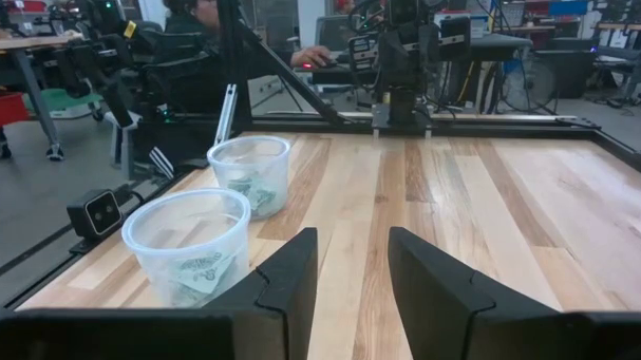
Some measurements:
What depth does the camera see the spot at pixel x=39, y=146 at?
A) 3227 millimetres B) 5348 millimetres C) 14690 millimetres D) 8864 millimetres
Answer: A) 3227 millimetres
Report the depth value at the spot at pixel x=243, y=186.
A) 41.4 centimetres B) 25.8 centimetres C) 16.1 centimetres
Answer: A) 41.4 centimetres
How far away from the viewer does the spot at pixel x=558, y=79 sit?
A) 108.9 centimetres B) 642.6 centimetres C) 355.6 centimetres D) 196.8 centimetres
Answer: C) 355.6 centimetres
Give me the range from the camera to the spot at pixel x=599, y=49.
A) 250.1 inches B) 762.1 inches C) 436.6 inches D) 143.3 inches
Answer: D) 143.3 inches
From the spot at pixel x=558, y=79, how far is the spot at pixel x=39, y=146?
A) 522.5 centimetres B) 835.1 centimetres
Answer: A) 522.5 centimetres
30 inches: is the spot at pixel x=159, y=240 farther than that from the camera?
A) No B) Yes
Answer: A) No
